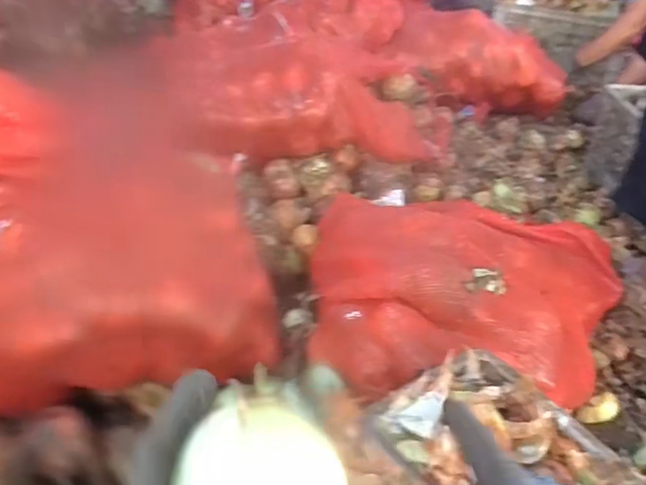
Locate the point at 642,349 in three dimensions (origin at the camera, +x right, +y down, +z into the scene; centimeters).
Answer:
(59.0, 19.7, 107.0)

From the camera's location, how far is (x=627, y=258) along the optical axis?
49.53 inches

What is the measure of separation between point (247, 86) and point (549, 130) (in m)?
1.00

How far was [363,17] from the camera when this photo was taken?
64.32 inches

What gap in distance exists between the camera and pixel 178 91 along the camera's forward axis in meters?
1.33

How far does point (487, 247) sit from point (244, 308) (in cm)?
38.1

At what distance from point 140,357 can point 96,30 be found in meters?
2.00

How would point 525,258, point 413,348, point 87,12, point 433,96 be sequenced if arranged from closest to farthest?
point 413,348 → point 525,258 → point 433,96 → point 87,12

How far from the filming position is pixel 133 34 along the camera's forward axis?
239.5 cm

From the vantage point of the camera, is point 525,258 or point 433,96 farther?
point 433,96

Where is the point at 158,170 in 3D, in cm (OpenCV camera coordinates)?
(-25.0, -11.0, 89.8)

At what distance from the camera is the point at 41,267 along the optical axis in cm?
78.2

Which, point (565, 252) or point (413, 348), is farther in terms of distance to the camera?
point (565, 252)

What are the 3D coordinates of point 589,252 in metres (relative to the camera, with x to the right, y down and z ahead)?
(0.440, 0.017, 0.958)

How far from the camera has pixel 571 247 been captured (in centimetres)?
95.3

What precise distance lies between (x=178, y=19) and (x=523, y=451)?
2.14m

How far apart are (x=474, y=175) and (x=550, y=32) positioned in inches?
40.56

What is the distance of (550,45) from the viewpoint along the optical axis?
2.13 metres

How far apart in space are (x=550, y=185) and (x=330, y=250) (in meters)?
0.70

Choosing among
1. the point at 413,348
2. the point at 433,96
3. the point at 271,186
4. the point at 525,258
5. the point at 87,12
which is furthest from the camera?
the point at 87,12

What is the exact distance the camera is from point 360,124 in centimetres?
139.9

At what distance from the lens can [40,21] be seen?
7.233ft
